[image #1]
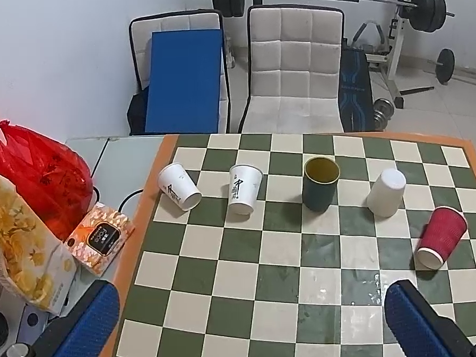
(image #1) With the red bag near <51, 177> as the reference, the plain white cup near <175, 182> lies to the right in the picture.
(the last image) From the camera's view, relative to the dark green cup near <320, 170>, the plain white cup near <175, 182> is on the left.
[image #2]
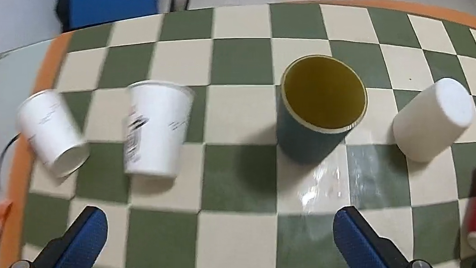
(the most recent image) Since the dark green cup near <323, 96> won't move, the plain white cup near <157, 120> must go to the right in the image to meet it.
